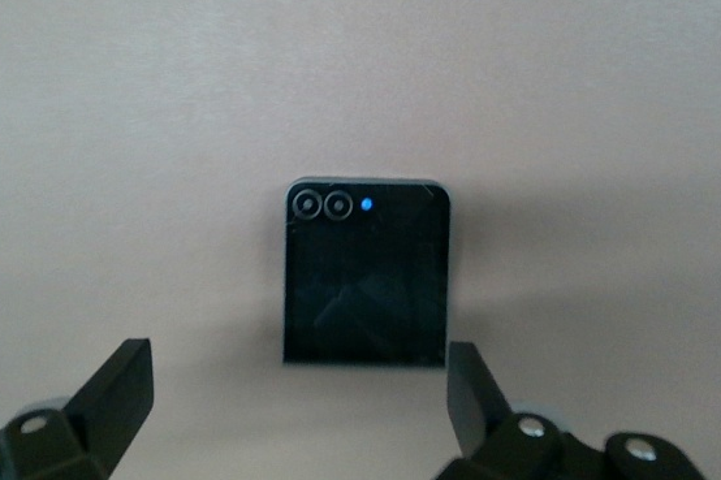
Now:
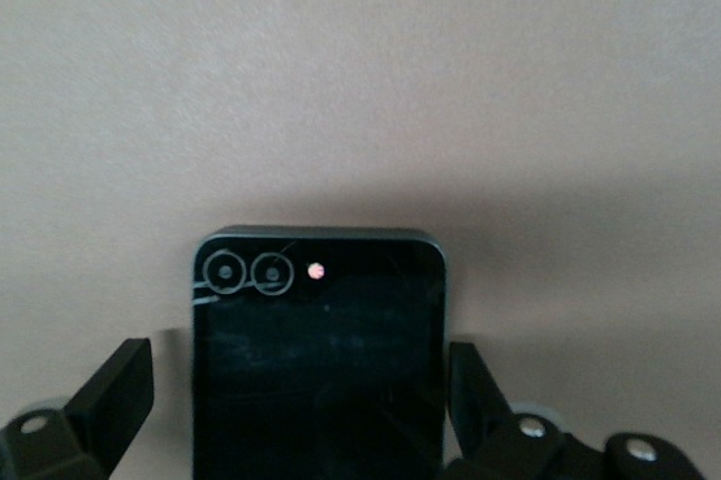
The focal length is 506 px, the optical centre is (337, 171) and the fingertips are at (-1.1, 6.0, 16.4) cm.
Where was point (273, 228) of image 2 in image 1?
[336, 178]
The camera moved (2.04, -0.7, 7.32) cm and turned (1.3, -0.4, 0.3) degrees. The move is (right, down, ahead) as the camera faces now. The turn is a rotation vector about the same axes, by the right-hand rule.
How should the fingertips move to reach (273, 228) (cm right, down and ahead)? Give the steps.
Same point in image 1: (336, 178)
Lens distortion: small
Corrected for the turn = (336, 178) rotated by (-1.3, 0.4, -0.3) degrees = (340, 189)
Shift in x = 340 - 273 = 67 px
Pixels from centre = 340 - 337 = 3 px
Depth = (focal length * move right - pixels from centre * move ahead) / shift = (506 * 2.04 - 3 * 7.32) / 67 = (1032.24 - 21.96) / 67 = 1010.28 / 67 = 15.1 cm
Right of the camera = (x - centre x) * depth / focal length = (273 - 337) * 15.1 / 506 = -1.9 cm
Down from the camera = (y - centre y) * depth / focal length = (228 - 171) * 15.1 / 506 = 1.7 cm
From the fingertips = (right, down, depth) - fingertips = (-1.9, 1.7, 15.1) - (-1.1, 6.0, 16.4) = (-0.8, -4.3, -1.3) cm
Is that point where the fingertips would close? no
